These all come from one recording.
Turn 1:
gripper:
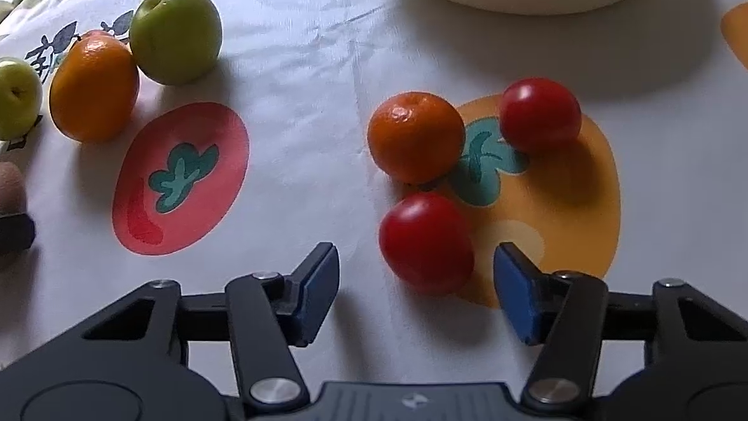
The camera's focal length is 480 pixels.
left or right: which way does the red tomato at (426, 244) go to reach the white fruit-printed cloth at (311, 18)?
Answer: left
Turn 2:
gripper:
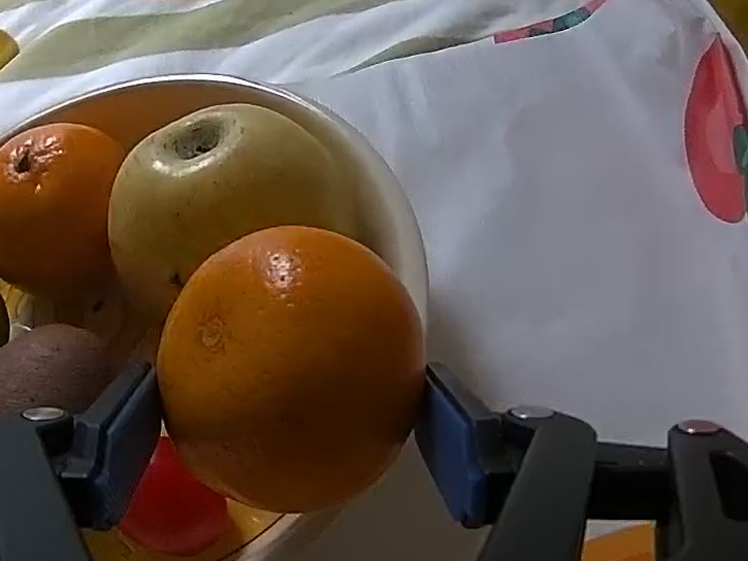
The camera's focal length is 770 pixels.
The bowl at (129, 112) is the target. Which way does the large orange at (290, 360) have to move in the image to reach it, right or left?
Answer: left
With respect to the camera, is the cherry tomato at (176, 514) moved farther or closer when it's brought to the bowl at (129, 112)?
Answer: farther
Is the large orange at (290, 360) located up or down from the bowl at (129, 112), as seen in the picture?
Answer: down
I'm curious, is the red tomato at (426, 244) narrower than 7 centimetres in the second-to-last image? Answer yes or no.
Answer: Yes.
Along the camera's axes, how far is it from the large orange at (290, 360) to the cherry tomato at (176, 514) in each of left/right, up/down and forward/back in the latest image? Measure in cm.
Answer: left: 2.9, down: 5.8, forward: 7.2
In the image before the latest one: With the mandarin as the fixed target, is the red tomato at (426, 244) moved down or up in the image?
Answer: up
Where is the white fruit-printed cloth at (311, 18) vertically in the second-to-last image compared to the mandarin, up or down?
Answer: up
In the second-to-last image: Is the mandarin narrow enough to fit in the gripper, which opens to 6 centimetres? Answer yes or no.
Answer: Yes.
